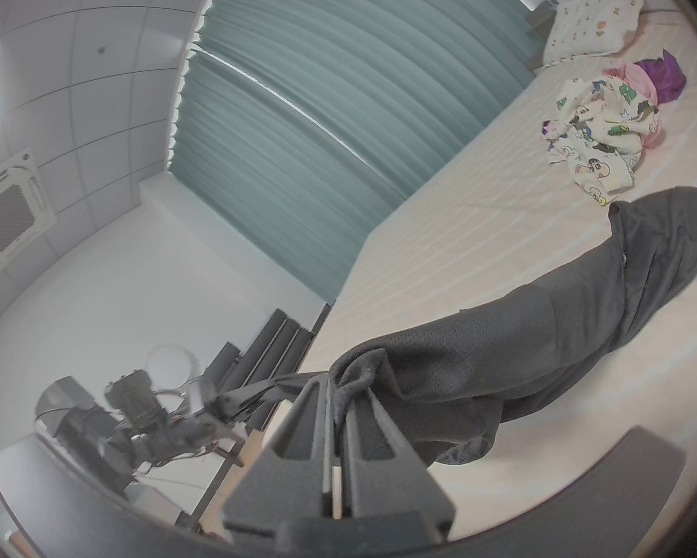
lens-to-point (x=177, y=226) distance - 2.04 meters
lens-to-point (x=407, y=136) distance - 1.34 meters
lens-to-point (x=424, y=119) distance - 1.23 meters
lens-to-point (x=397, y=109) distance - 1.24 meters
